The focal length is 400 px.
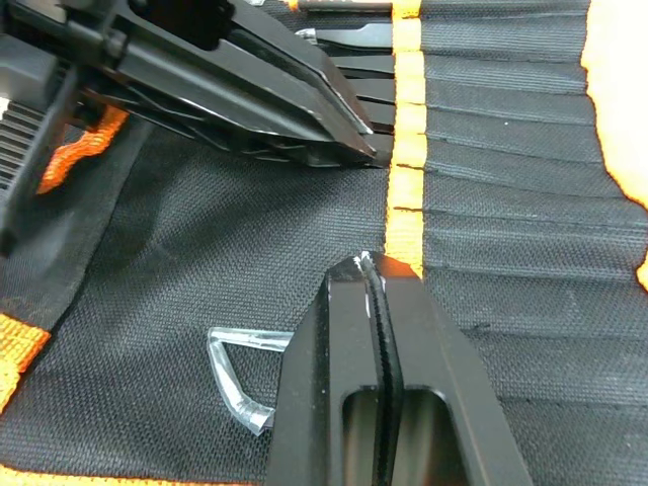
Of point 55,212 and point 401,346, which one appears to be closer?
point 401,346

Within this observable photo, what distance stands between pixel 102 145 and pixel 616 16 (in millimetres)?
186

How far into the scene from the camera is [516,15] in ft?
0.478

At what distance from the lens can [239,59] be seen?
3.78 inches

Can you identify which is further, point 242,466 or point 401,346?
point 242,466

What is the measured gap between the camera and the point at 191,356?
9.6 centimetres

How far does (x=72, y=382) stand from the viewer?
0.314 ft

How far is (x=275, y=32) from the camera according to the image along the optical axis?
0.359 ft

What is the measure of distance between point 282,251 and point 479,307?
54mm

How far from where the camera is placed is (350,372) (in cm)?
5.9

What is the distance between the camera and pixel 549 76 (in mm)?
136

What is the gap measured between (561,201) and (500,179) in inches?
0.67

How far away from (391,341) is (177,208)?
0.084 m

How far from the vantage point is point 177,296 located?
10.7cm

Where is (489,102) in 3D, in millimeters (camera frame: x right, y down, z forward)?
(56, -46, 134)

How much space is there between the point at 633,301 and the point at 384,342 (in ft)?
0.236

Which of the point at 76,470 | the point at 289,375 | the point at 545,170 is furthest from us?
the point at 545,170

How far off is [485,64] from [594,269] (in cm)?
8.2

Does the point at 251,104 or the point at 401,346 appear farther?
the point at 251,104

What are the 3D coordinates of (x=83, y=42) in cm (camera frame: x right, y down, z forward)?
(-5.2, -4.2, 8.4)

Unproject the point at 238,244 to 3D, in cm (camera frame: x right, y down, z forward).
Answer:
(-2.5, 0.2, 11.4)

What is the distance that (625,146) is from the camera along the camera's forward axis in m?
0.114

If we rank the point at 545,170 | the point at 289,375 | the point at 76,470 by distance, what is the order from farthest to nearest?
the point at 545,170, the point at 76,470, the point at 289,375
